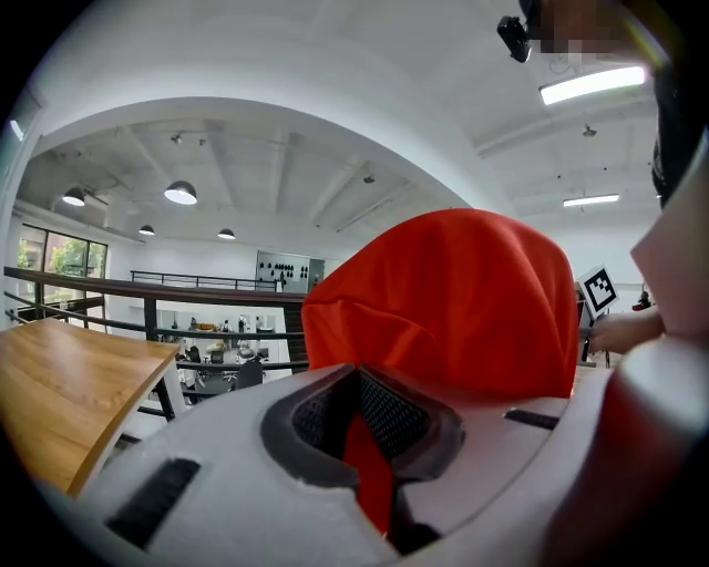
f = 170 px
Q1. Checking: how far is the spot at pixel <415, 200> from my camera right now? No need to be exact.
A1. 4.2 meters

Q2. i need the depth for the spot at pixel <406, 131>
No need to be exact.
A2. 1.3 meters

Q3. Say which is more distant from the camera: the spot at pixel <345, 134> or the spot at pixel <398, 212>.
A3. The spot at pixel <398, 212>

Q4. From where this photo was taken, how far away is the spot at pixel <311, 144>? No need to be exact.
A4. 2.7 meters

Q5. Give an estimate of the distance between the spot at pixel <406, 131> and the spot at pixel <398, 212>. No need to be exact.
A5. 3.9 meters

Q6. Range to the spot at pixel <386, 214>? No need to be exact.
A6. 5.3 meters

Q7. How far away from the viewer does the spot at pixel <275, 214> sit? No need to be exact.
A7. 5.9 meters

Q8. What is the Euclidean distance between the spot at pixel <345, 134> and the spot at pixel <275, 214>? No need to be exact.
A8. 5.9 meters

